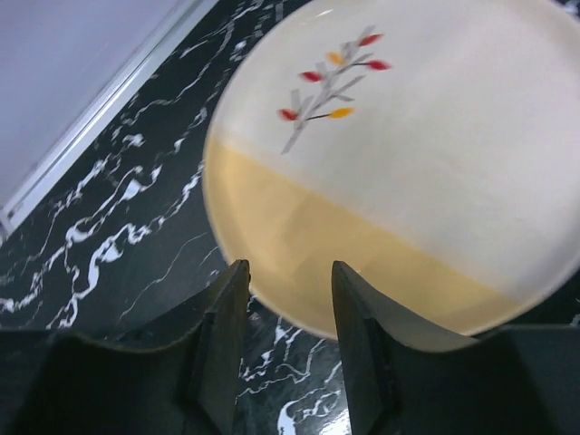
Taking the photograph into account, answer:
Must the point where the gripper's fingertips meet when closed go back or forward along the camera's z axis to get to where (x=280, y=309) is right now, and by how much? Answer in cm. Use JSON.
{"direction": "forward", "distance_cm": 3.7}

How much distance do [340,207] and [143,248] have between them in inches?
8.17

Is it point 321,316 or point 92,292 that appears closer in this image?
point 321,316

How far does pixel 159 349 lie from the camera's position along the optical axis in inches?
2.22

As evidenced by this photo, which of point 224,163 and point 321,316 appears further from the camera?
point 224,163

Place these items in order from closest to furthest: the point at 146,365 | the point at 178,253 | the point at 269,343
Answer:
the point at 146,365 < the point at 269,343 < the point at 178,253

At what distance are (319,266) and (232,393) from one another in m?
0.088

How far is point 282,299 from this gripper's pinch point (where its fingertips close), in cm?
4.4

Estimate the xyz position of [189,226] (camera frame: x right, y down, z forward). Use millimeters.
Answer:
(-90, 4, 308)

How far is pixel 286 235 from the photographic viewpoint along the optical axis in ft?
0.646

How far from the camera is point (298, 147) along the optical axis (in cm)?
20.5

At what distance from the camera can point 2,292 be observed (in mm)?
358

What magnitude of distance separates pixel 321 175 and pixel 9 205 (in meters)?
0.377

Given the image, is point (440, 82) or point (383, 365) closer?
point (383, 365)

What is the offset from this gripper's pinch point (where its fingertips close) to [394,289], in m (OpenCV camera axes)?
(0.051, 0.014, 0.024)

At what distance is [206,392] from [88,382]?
0.043 m

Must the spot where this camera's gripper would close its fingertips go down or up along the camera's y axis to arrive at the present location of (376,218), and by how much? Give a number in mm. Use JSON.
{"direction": "up", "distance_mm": 21}

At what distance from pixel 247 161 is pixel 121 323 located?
8.06 inches

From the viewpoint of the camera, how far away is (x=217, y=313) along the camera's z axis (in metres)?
0.091

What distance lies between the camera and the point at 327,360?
26.2 cm

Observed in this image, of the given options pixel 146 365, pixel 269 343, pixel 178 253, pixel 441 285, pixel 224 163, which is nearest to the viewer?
pixel 146 365

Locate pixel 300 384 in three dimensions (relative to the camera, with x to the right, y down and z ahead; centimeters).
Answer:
(0.5, 12.3, 26.6)

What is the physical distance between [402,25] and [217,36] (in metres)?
0.193

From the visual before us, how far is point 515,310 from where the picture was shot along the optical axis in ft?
0.517

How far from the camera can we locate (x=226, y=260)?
11.61 inches

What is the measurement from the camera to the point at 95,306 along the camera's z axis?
1.064 ft

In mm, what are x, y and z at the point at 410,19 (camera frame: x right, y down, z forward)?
(66, -113, 197)
